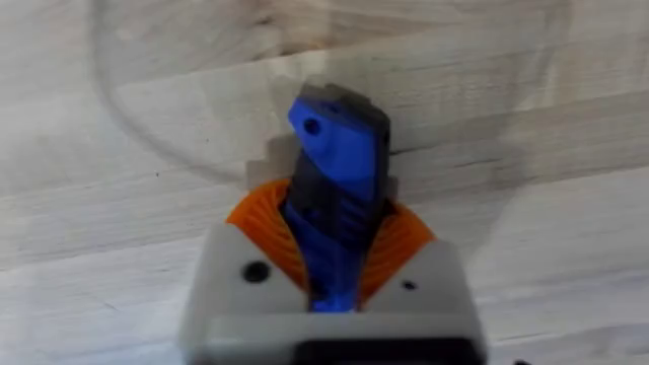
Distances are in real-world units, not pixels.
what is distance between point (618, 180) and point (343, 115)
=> 16.0 cm
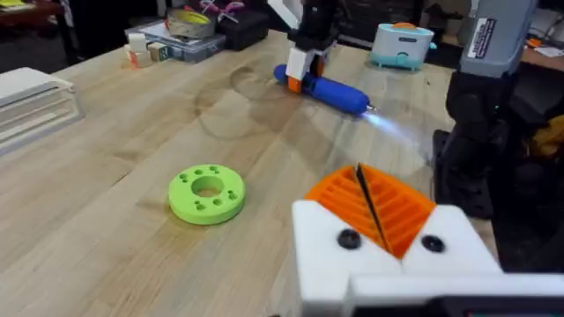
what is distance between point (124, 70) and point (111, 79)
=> 4.6 cm
